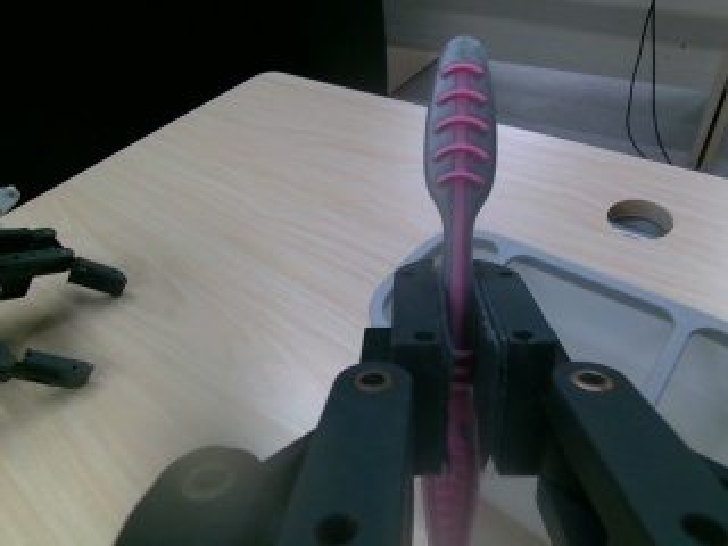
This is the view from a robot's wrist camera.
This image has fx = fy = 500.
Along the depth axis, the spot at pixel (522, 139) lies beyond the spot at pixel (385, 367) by 41.3 cm.
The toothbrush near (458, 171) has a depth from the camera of 9.5 cm.
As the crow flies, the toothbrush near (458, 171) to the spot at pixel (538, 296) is 15.5 cm.
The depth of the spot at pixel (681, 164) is 141.5 cm.
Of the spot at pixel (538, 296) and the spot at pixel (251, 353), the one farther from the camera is the spot at pixel (251, 353).
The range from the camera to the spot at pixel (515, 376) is 7.5 cm.
